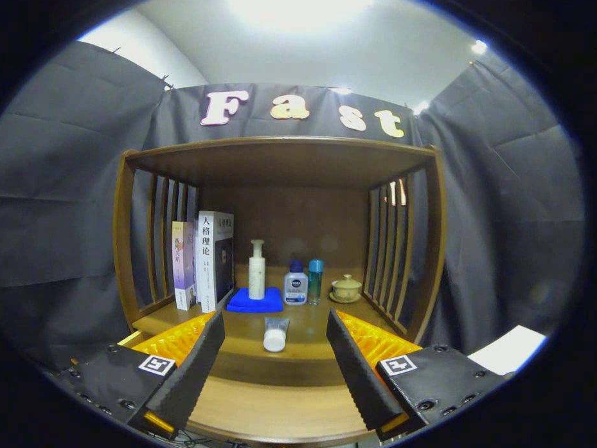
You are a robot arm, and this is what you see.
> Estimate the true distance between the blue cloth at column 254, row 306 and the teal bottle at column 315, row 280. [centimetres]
It comes to 17 cm.
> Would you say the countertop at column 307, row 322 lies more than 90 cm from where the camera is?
No.
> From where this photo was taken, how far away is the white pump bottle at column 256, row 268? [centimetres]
Estimated at 51 cm.
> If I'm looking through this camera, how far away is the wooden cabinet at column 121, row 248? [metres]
Its depth is about 0.28 m.
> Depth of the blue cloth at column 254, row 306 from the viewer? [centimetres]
45 cm from the camera.
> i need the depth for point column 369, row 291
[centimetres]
56 cm.
